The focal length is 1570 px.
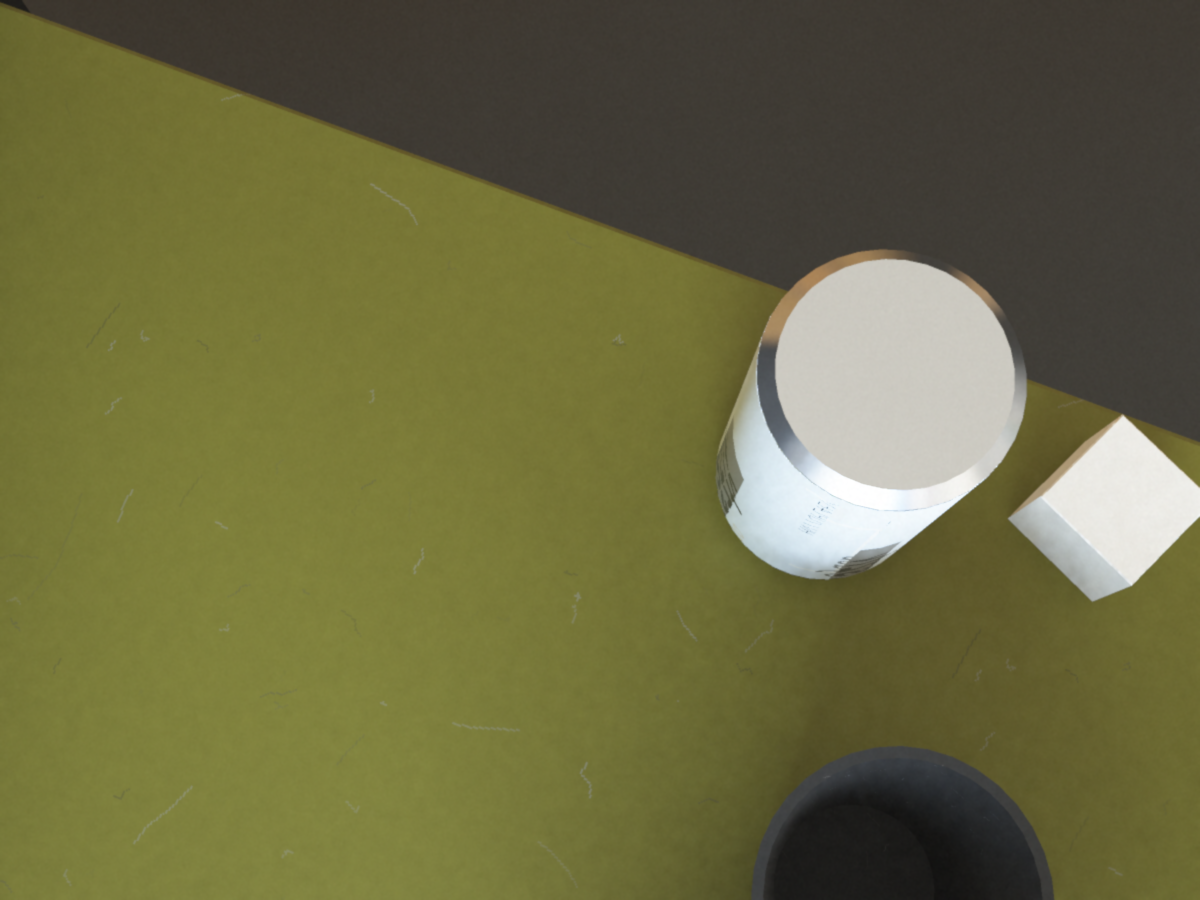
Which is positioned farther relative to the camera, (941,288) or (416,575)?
(416,575)

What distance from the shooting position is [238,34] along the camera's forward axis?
51.51 inches

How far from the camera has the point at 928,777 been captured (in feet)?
1.370

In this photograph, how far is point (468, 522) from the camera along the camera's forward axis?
49.2cm

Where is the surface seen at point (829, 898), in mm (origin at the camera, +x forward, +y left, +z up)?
(464, -68, -133)

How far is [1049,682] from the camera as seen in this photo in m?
0.483

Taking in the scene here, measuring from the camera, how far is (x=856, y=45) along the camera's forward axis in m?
1.315

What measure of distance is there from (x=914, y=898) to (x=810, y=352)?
18.3 centimetres

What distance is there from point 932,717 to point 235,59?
3.291 ft

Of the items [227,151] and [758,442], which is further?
[227,151]

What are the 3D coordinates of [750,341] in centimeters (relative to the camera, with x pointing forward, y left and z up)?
(50.7, -4.9, 3.5)

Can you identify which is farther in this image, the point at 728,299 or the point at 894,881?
the point at 728,299

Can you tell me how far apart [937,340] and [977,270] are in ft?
3.042

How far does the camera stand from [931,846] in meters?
0.461

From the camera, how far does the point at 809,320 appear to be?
381 mm

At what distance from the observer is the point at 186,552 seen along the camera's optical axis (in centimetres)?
48.8

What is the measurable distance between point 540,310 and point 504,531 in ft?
0.241
